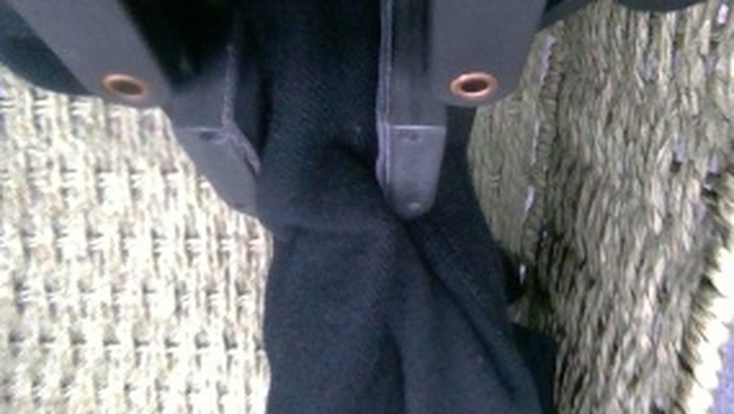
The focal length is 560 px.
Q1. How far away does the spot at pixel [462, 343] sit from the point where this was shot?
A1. Around 10.8 cm.

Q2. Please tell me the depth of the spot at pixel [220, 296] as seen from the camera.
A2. Approximately 22.6 cm.

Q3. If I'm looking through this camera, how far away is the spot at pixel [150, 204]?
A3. The spot at pixel [150, 204] sits about 21.5 cm away.

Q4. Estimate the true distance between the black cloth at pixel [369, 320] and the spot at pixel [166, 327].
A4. My estimate is 15.8 cm.

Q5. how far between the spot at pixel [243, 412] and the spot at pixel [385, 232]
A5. That's roughly 17.7 cm.

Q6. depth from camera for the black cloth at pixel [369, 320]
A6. I'd say 10.1 cm.

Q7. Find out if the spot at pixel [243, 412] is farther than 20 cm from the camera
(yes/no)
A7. yes

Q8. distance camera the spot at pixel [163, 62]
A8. Approximately 6.8 cm.

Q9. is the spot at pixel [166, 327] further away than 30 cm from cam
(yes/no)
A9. no

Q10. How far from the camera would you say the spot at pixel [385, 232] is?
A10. The camera is 9.7 cm from the spot at pixel [385, 232].

